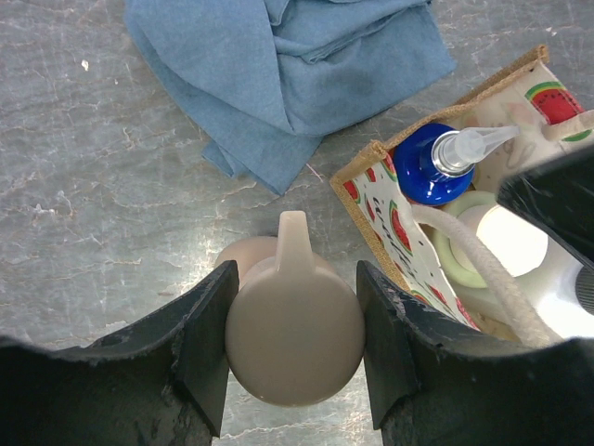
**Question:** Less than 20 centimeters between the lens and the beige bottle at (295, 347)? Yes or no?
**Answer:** yes

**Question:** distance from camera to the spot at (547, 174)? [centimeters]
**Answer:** 14.2 centimeters

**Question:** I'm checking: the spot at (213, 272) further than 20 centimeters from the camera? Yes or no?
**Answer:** no

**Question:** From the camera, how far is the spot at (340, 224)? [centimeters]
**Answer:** 37.1 centimeters

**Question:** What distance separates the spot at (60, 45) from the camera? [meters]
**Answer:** 0.357 meters

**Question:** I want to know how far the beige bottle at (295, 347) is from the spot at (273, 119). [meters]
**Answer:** 0.235 meters

